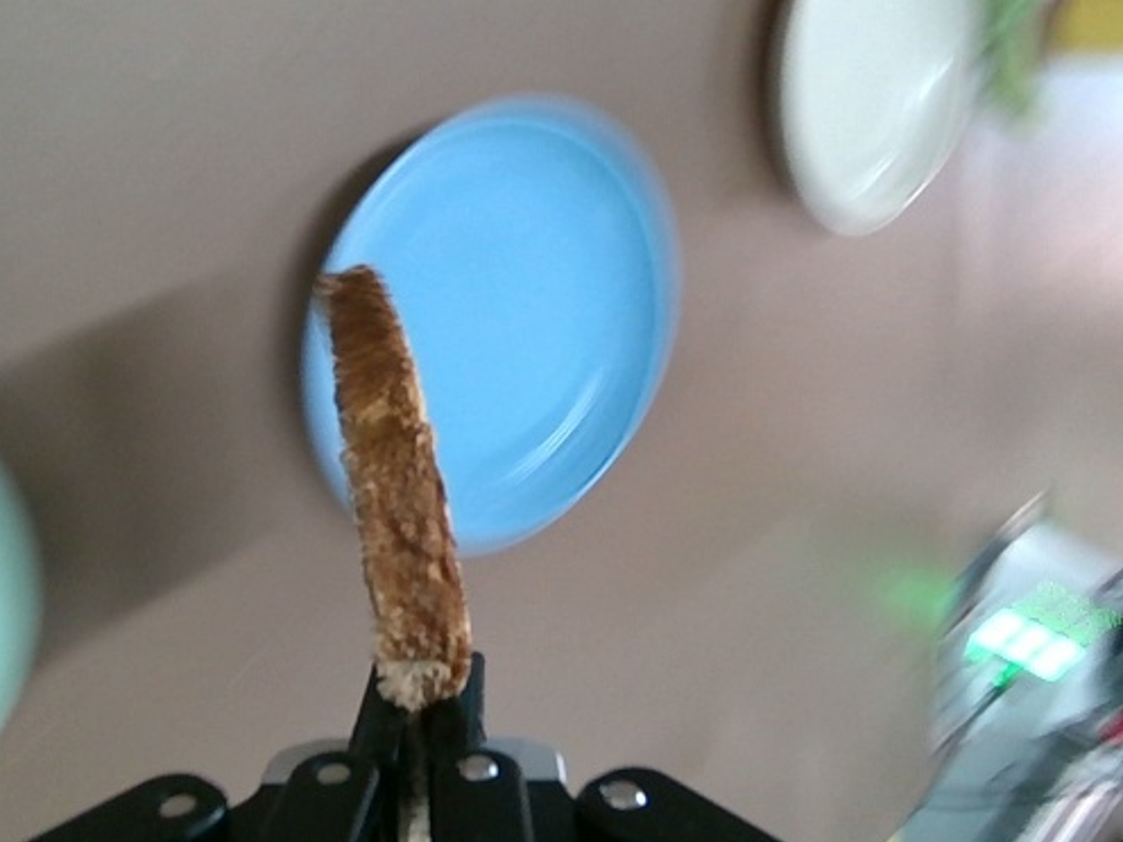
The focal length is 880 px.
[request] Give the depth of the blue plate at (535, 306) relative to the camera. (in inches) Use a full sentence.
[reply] The camera is separated from the blue plate at (535, 306) by 16.7 in.
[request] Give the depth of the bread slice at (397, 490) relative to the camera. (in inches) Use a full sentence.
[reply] The camera is separated from the bread slice at (397, 490) by 5.6 in.
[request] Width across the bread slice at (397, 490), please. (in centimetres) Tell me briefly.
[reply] In reality, the bread slice at (397, 490) is 1.5 cm wide.
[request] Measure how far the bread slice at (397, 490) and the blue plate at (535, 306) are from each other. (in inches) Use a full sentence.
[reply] The distance separating the bread slice at (397, 490) and the blue plate at (535, 306) is roughly 11.4 in.
